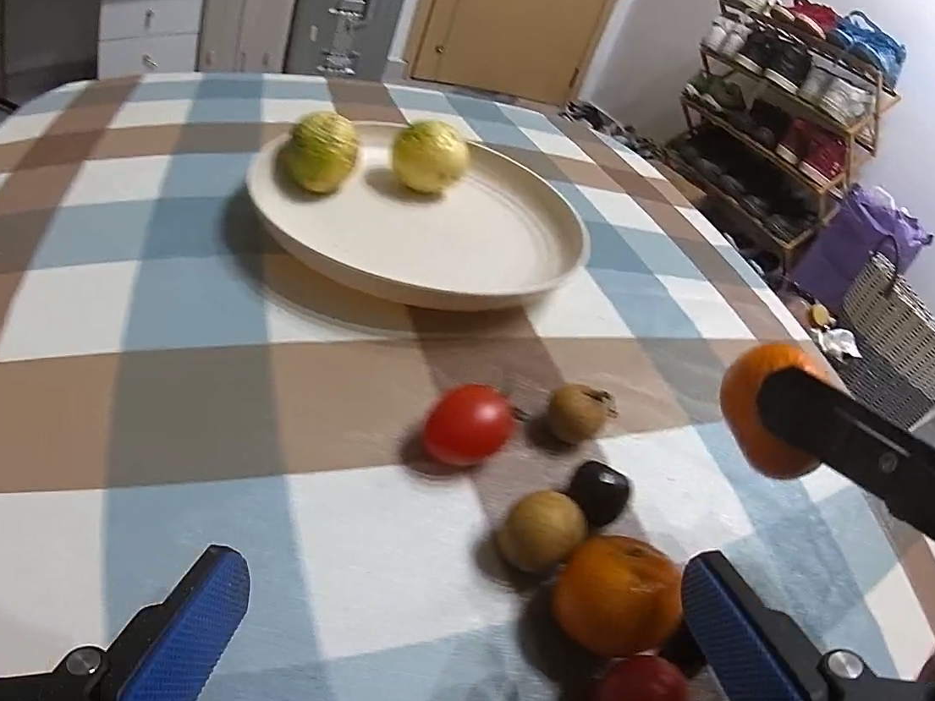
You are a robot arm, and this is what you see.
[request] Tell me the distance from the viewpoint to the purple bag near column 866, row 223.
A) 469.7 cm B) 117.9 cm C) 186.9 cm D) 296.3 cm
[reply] B
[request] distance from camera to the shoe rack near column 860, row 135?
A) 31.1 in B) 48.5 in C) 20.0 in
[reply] B
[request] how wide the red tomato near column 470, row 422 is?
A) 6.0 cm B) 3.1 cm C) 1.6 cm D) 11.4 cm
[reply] B
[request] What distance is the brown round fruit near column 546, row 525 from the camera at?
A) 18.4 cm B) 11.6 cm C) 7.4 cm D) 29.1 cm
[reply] A
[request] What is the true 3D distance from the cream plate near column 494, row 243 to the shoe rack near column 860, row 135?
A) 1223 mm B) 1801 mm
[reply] B
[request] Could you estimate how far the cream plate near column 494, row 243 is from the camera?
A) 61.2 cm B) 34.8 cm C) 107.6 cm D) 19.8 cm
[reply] B
